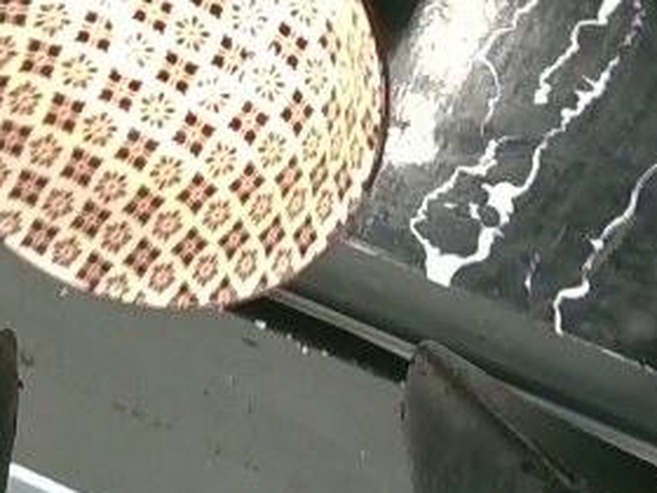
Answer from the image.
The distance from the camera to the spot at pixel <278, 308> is 30 centimetres.
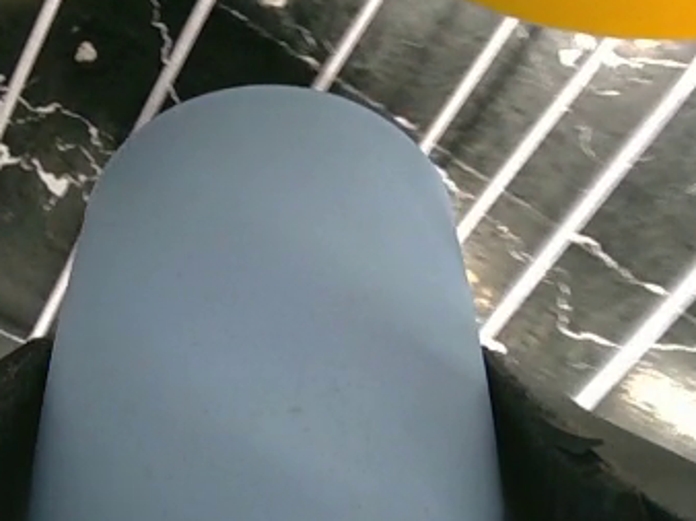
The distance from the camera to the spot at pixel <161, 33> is 19 centimetres.
